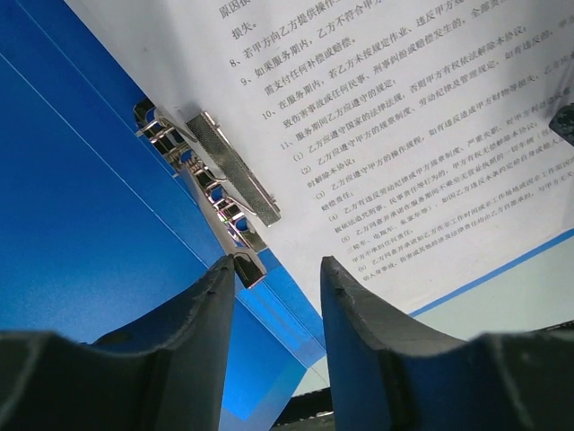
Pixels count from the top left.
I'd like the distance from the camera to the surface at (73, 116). 6.2 inches
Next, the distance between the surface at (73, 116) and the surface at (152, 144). 1.3 inches
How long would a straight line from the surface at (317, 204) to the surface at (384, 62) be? 3.0 inches
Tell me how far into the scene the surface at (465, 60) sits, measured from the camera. 7.0 inches
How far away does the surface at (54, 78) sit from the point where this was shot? 5.9 inches
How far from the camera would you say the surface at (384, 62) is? 6.7 inches
